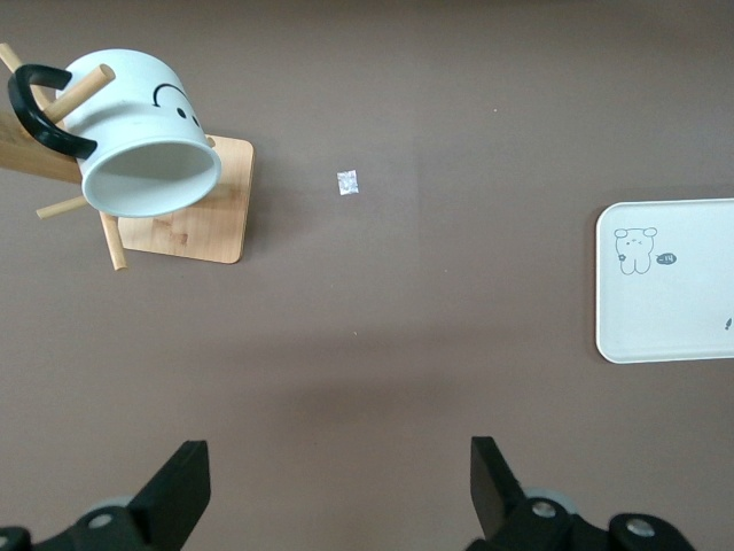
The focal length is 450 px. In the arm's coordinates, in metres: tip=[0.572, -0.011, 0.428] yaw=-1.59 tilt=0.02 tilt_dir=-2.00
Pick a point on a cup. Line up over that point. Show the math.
Cup: at (135, 138)
Where the gripper would land: (357, 295)
Gap right in the image ≈ -0.130 m
Gap up in the image ≈ 0.142 m
Image right, in the arm's axes = (cos(yaw), sin(yaw)) = (cos(-1.59), sin(-1.59)) = (-0.019, -1.000)
Image up, in the arm's axes = (-sin(yaw), cos(yaw)) = (1.000, -0.019)
Move = gap right × image right + gap up × image up = -0.130 × (-0.019, -1.000) + 0.142 × (1.000, -0.019) = (0.144, 0.127) m
Target = tip + move = (0.572, -0.011) + (0.144, 0.127) = (0.716, 0.116) m
Distance to move = √(0.144² + 0.127²) = 0.192 m
Lined up to begin with (within 0.02 m)? 0.192 ≥ 0.02, so no
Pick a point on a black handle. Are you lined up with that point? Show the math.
Black handle: at (39, 75)
Where the gripper would land: (357, 295)
Gap right in the image ≈ -0.184 m
Gap up in the image ≈ 0.180 m
Image right, in the arm's axes = (cos(yaw), sin(yaw)) = (cos(-1.59), sin(-1.59)) = (-0.019, -1.000)
Image up, in the arm's axes = (-sin(yaw), cos(yaw)) = (1.000, -0.019)
Move = gap right × image right + gap up × image up = -0.184 × (-0.019, -1.000) + 0.180 × (1.000, -0.019) = (0.183, 0.181) m
Target = tip + move = (0.572, -0.011) + (0.183, 0.181) = (0.755, 0.170) m
Distance to move = √(0.183² + 0.181²) = 0.257 m
Lined up (within 0.02 m)? 0.257 ≥ 0.02, so no
